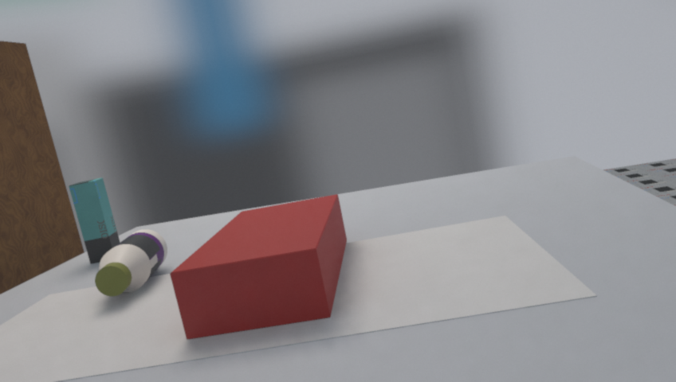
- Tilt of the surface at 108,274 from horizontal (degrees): 90
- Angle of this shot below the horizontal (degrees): 9
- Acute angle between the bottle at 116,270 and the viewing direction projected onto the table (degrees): 2
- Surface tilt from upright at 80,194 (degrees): 0
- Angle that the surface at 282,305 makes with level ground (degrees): 90
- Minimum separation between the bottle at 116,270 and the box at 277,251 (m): 0.090
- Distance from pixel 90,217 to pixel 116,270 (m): 0.242
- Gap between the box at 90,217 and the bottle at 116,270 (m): 0.116
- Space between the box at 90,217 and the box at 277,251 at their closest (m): 0.242
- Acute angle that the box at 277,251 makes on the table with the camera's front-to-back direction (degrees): 6
